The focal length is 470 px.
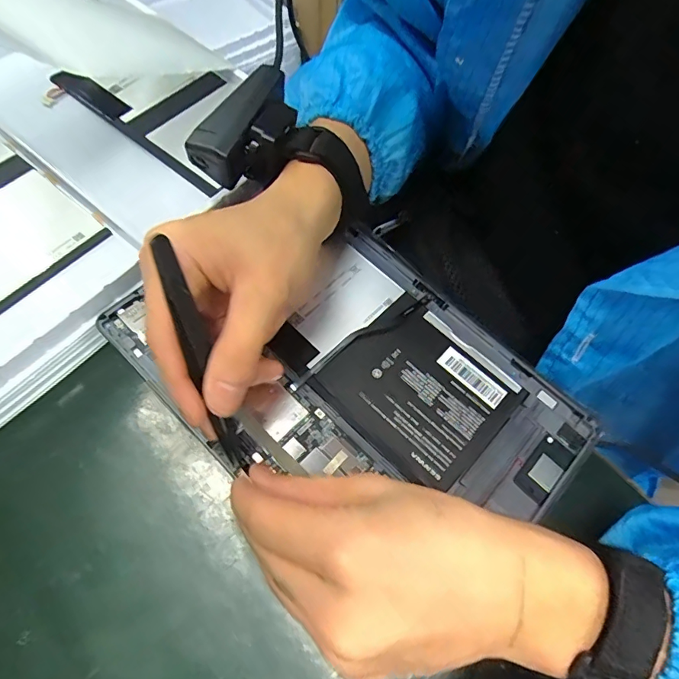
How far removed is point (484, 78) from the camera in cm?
25.1

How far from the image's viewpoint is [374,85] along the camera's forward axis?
287 millimetres

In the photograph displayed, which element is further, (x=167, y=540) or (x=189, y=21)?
(x=189, y=21)

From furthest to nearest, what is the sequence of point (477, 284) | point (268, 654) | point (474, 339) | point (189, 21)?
point (189, 21) > point (477, 284) > point (474, 339) > point (268, 654)

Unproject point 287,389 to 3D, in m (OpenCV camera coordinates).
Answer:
(-0.030, 0.029, 0.269)

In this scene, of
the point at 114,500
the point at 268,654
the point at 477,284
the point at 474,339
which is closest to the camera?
the point at 268,654

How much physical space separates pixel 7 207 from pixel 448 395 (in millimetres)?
318

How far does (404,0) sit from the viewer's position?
287 mm

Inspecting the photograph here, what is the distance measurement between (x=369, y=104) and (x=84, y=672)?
0.343m

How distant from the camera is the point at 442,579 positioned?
0.567 ft

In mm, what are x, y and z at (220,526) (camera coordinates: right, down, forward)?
(-66, 103, 258)

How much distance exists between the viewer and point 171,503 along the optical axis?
261 millimetres

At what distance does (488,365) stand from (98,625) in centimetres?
25.4

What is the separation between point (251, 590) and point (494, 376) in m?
0.183

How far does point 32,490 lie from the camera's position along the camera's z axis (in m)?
0.260

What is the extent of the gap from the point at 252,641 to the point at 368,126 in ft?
0.979

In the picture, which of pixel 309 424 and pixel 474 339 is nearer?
pixel 309 424

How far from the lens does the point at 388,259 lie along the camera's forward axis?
311 mm

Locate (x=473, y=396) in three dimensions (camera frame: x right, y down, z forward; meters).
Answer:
(0.080, 0.034, 0.277)

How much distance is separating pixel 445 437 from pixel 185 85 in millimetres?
332

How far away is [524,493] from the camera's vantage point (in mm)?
255

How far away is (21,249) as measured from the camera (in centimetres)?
35.2

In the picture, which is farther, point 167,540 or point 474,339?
point 474,339
